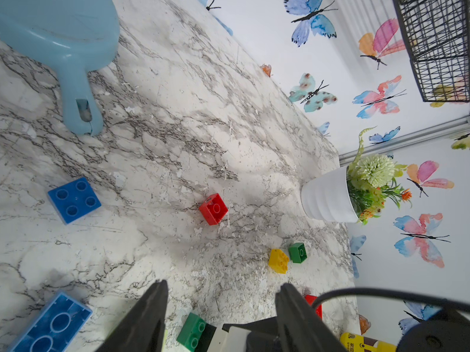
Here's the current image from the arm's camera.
In the camera picture, the jaws need to travel toward the scoop by going up.
The forward distance from the fingertips along the tool axis to the scoop is 18.2 centimetres.
The small blue lego brick @ (74, 198) lies roughly 16.6 centimetres from the fingertips.
With respect to the fingers, the scoop is located on the left.
